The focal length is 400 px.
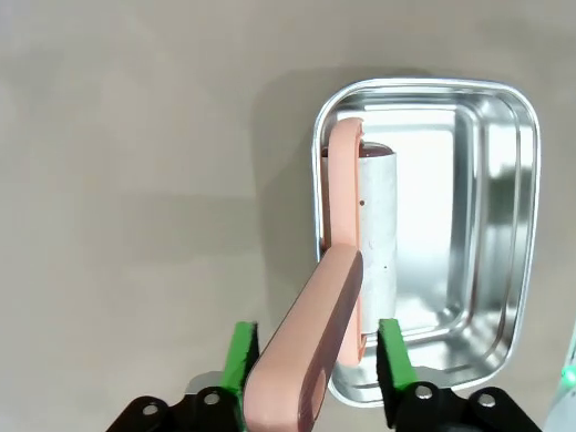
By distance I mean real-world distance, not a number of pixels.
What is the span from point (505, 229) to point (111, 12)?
0.27 meters

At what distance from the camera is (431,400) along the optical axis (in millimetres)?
94

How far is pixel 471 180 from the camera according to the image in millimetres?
245

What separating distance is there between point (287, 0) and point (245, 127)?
0.263ft

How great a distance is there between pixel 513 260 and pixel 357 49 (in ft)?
0.52

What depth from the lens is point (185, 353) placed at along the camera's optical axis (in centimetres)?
26.3

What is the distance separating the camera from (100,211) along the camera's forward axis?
23.4 cm

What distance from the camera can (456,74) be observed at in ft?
0.76

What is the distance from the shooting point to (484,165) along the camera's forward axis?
0.23m

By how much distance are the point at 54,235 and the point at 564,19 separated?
1.282ft

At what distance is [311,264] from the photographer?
25.4cm

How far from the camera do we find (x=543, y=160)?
25.1 cm

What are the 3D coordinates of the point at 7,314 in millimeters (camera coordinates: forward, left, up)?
(244, 212, -70)

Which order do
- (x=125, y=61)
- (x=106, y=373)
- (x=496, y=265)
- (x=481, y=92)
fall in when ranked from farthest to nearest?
(x=106, y=373), (x=496, y=265), (x=125, y=61), (x=481, y=92)

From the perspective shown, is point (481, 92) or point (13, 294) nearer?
point (481, 92)

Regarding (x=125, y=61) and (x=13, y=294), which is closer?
(x=125, y=61)

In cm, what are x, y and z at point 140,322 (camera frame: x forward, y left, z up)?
(25.4, 10.1, -7.1)

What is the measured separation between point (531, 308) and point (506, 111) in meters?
0.17

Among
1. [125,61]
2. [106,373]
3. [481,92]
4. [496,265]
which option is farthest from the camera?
[106,373]

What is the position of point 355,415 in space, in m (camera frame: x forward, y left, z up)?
(0.290, -0.052, -0.159)

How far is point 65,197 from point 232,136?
11.3 centimetres

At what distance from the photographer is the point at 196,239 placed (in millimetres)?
244

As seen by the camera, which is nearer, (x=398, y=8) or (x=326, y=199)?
(x=326, y=199)
